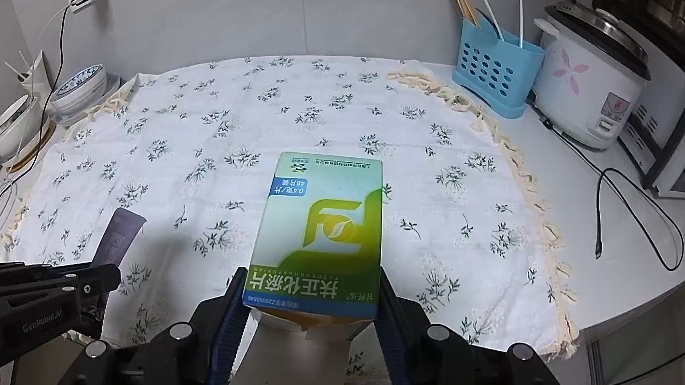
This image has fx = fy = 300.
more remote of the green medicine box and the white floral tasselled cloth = white floral tasselled cloth
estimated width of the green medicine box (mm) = 47
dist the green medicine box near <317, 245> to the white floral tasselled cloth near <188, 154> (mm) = 347
